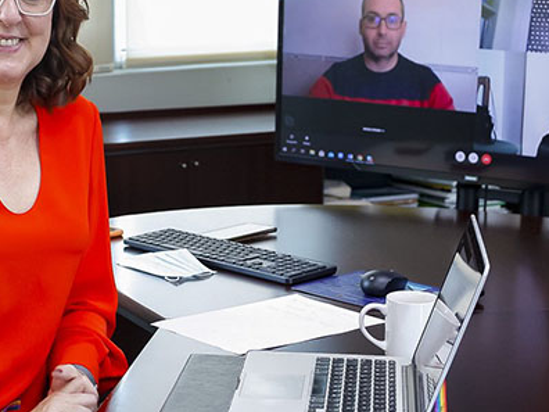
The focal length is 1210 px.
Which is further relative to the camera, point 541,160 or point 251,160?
point 251,160

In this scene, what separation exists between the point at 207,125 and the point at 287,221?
124 cm

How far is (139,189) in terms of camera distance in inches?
135

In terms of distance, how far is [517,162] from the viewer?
2563 millimetres

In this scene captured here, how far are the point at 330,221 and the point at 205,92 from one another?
159cm

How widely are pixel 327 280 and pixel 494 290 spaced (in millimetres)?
284

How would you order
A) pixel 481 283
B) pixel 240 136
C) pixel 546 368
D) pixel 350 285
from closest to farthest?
pixel 481 283
pixel 546 368
pixel 350 285
pixel 240 136

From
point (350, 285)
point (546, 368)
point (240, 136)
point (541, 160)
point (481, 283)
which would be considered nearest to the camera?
point (481, 283)

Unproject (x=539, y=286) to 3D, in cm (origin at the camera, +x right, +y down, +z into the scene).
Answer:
(46, 14, 214)

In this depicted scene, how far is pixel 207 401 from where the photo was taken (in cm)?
153

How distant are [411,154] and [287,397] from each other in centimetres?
121

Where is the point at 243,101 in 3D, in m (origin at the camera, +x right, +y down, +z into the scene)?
(-0.11, -0.36, 4.18)

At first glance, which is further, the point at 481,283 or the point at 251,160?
the point at 251,160

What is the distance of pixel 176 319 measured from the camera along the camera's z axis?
1.88m

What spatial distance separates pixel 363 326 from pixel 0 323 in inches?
21.0

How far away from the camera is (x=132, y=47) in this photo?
3.95m

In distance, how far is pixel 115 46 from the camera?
391cm

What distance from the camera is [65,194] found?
188 centimetres

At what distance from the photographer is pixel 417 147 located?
2627 mm

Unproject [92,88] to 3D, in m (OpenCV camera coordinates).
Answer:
(-0.59, -0.38, 3.86)

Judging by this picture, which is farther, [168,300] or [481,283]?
[168,300]

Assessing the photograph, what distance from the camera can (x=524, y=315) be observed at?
6.44 feet

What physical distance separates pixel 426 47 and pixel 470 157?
9.8 inches
